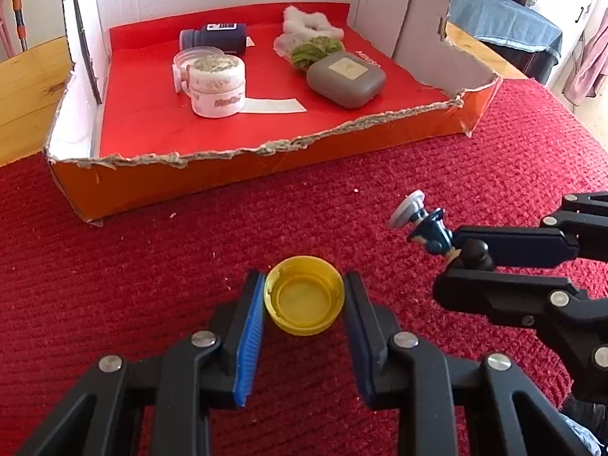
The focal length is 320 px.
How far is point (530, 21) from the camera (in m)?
0.917
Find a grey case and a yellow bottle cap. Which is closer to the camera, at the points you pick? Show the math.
Grey case: pixel (347, 81), depth ≈ 20.3 cm
Yellow bottle cap: pixel (304, 304), depth ≈ 11.5 cm
Depths: 11.5 < 20.3
Closer to the camera: yellow bottle cap
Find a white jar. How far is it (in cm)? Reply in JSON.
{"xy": [216, 85], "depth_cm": 17.2}
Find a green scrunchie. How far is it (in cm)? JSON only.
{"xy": [316, 49], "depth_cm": 22.4}
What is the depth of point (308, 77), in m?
0.215
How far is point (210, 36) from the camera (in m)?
0.230
